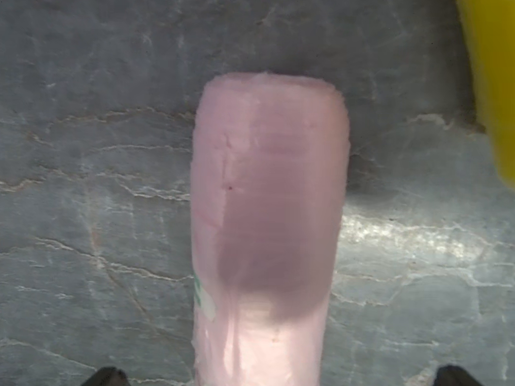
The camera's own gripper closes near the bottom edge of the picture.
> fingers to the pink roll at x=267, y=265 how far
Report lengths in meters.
About 0.033 m.
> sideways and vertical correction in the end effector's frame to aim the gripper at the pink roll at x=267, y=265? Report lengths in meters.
Left 0.001 m / up 0.030 m.
